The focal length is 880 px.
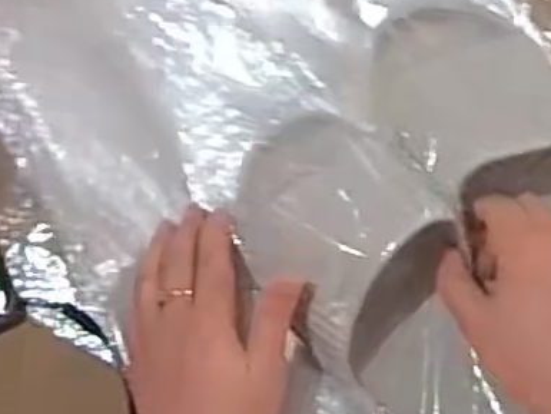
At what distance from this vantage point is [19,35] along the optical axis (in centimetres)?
56.3

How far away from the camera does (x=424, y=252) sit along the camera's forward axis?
0.459 metres

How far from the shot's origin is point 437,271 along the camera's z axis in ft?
1.546

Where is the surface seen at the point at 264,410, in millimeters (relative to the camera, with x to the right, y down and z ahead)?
(-6, 107, 457)

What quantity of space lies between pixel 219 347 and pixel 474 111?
8.32 inches

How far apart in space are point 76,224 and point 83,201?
14mm

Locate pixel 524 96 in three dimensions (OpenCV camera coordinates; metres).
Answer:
(0.151, -0.067, 0.528)

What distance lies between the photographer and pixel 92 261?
0.532 meters

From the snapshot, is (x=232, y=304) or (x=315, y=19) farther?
(x=315, y=19)

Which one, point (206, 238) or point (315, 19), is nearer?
point (206, 238)

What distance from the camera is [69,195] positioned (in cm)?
54.3

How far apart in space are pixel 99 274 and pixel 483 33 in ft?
0.885

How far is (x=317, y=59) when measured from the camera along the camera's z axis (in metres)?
0.564

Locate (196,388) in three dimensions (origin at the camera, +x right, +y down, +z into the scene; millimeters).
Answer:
(-40, 94, 451)

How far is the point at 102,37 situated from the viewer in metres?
0.572

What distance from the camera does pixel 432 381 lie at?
1.544ft

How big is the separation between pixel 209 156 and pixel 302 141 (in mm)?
60

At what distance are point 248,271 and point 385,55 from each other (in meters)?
0.159

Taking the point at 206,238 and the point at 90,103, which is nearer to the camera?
the point at 206,238

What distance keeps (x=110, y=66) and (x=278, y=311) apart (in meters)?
0.202

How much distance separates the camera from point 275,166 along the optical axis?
52.2cm
